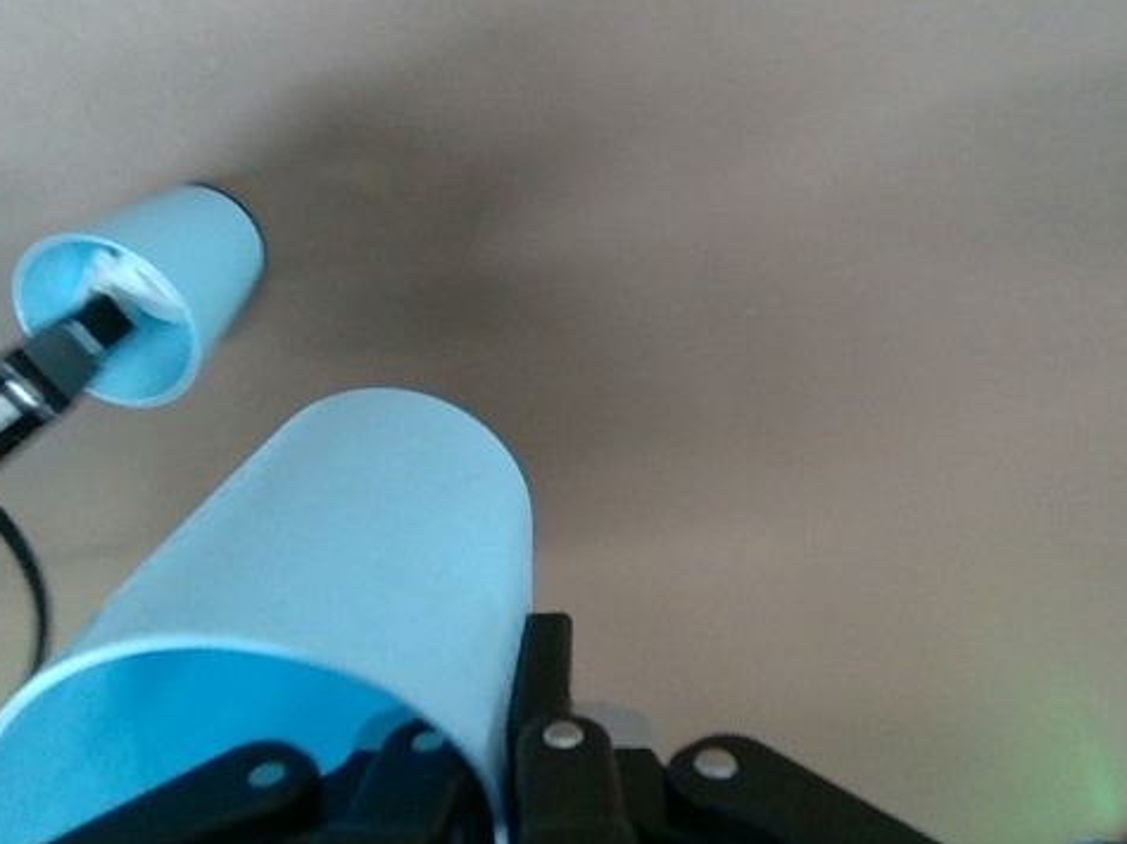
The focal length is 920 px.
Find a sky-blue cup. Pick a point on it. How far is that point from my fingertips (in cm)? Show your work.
Where the fingertips would meet: pixel (520, 657), depth ≈ 16.4 cm
Sky-blue cup: pixel (177, 257), depth ≈ 34.7 cm
Forward = object depth − fingertip depth = 34.7 − 16.4 = 18.3 cm
Right of the fingertips ≈ -14.2 cm
Down from the fingertips ≈ -8.4 cm
Straight-line distance = √(forward² + right² + down²) = √(18.3² + (-14.2)² + (-8.4)²) = 24.6 cm
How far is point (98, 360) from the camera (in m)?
0.344
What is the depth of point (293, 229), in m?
0.416
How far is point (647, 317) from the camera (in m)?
0.413
